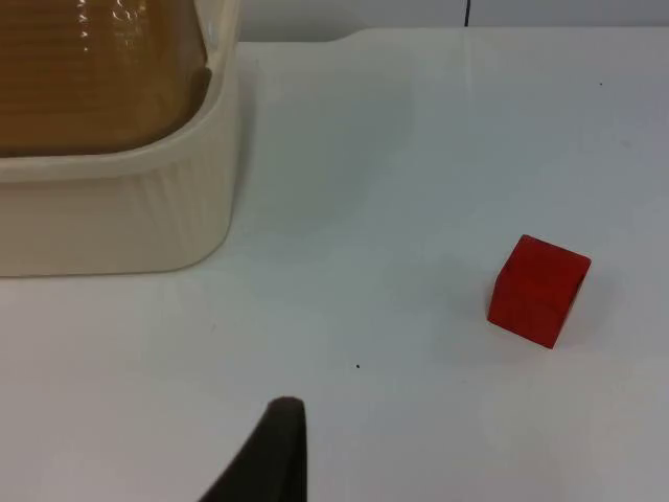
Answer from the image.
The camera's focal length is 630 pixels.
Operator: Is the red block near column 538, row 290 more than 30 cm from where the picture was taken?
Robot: yes
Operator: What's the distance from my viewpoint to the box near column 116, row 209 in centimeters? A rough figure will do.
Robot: 44
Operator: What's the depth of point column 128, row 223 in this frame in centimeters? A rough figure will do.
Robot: 45
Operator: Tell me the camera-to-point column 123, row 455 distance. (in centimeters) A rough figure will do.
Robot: 41
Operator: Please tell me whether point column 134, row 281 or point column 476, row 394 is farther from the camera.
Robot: point column 134, row 281
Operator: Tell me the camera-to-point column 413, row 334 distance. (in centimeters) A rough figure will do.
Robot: 46
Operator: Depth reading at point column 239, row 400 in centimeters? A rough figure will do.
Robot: 43
